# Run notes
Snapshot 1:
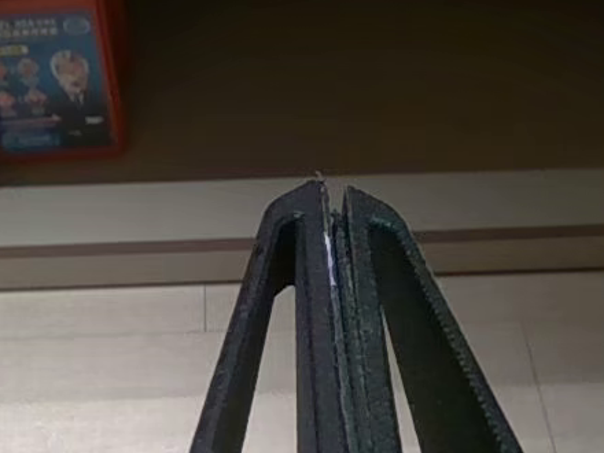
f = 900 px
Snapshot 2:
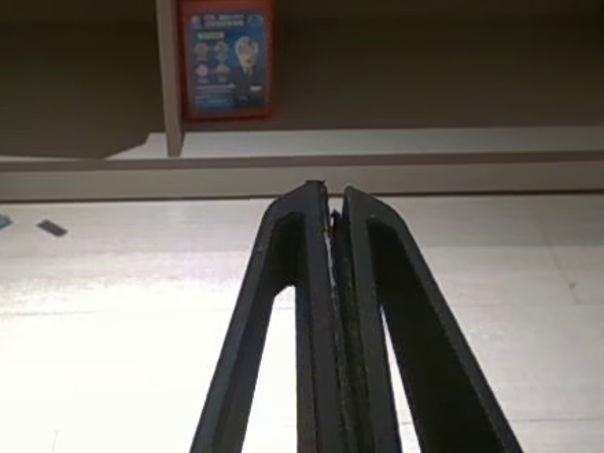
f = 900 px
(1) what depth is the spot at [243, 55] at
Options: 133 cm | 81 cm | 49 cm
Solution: 133 cm
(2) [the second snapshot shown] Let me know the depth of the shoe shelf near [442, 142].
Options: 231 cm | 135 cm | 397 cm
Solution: 135 cm
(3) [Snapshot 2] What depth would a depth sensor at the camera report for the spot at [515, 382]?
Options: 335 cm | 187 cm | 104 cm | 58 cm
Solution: 104 cm
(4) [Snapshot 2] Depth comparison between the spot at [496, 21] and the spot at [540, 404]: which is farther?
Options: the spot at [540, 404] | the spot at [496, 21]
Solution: the spot at [496, 21]
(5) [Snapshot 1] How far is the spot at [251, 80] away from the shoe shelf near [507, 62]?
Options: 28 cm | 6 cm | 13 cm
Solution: 28 cm
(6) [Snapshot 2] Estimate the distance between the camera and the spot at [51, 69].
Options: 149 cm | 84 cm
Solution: 149 cm
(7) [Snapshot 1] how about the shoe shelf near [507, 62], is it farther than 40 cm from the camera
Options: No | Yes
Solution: Yes
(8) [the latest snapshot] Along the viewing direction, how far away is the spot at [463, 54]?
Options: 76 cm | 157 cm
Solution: 157 cm
